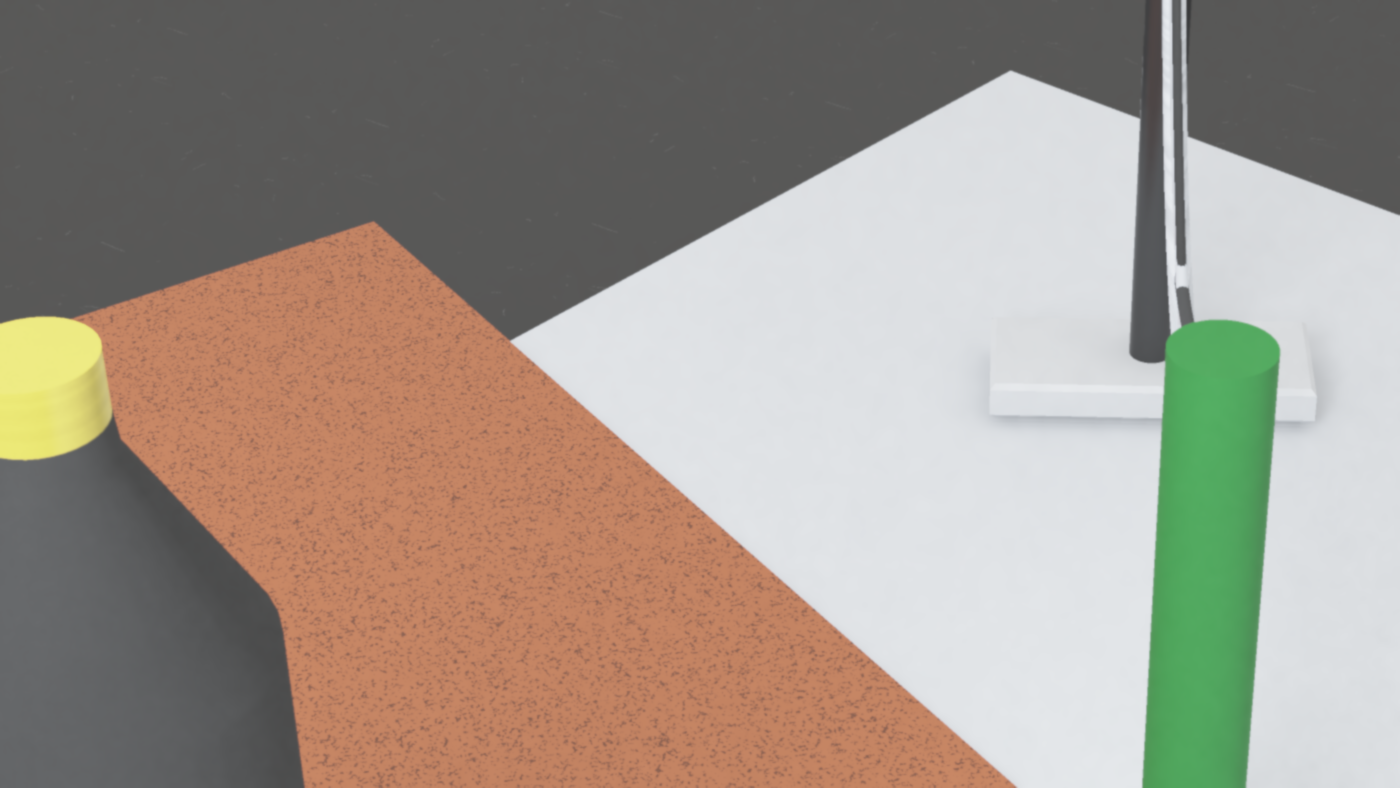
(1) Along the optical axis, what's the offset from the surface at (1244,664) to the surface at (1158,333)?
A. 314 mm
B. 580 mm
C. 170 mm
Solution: A
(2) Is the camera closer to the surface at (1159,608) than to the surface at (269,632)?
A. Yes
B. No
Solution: B
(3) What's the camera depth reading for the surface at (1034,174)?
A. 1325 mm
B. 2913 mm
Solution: A
